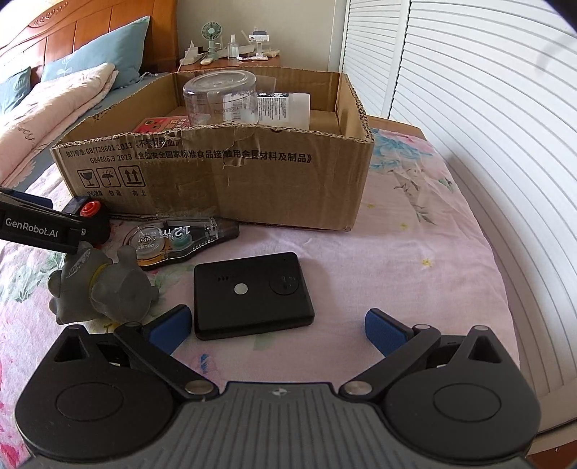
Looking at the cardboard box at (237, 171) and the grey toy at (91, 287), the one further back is the cardboard box.
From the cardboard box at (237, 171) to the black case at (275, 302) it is 3.2 in.
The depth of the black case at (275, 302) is 5.9 in.
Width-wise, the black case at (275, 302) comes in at 2.6 in.
